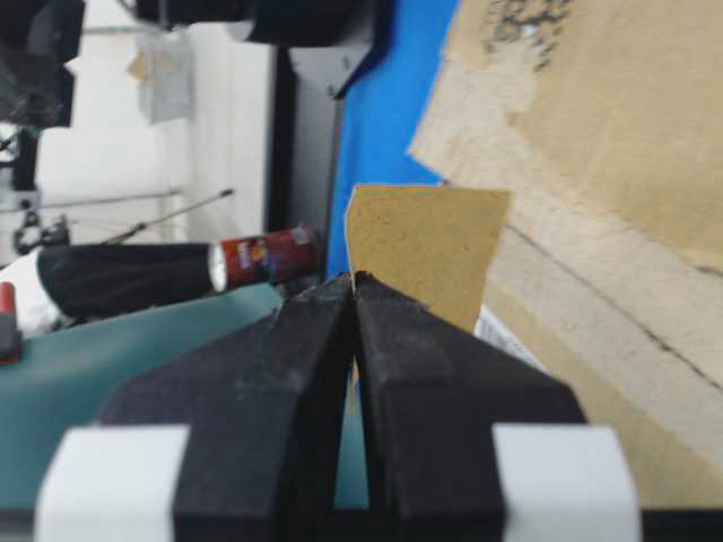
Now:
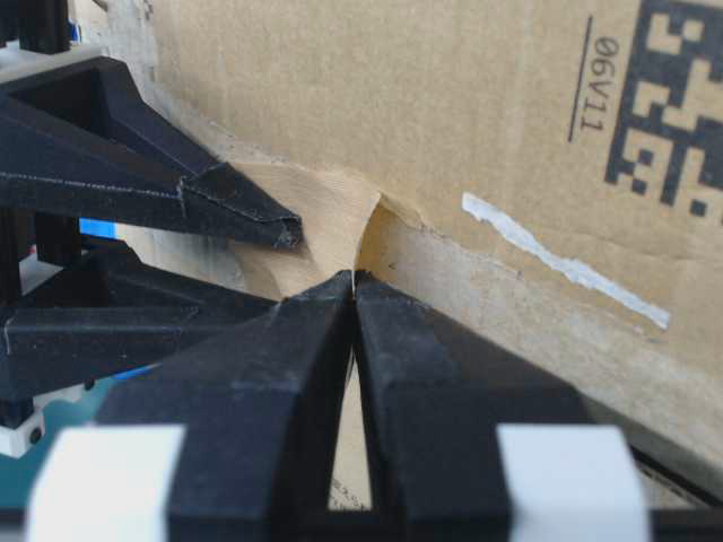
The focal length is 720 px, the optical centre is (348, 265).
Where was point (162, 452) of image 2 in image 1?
on the gripper
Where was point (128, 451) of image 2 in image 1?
on the gripper
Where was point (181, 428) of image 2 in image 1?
on the gripper
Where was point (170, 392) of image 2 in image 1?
on the gripper
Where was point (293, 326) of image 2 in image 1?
on the gripper
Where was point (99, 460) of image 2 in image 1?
on the gripper
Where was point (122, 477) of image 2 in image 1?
on the gripper
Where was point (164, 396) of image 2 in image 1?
on the gripper
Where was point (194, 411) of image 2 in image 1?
on the gripper
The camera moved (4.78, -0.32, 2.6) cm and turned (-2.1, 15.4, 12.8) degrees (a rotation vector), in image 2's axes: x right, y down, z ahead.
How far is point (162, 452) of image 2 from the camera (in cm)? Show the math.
Same point in image 1: it moves with the camera, so can't triangulate
Depth ≈ 6.5 cm
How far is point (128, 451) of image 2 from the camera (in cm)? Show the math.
Same point in image 1: it moves with the camera, so can't triangulate
Depth ≈ 6.5 cm
